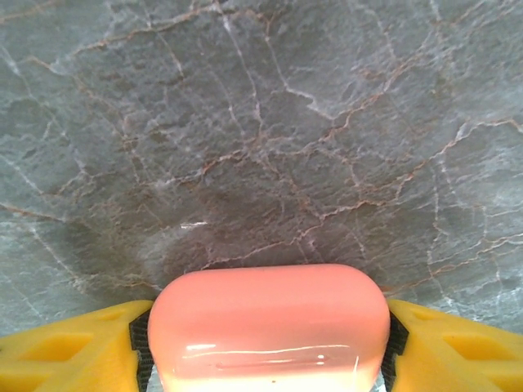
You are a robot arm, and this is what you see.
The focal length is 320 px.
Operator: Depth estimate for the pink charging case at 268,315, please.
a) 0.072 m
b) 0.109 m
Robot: a
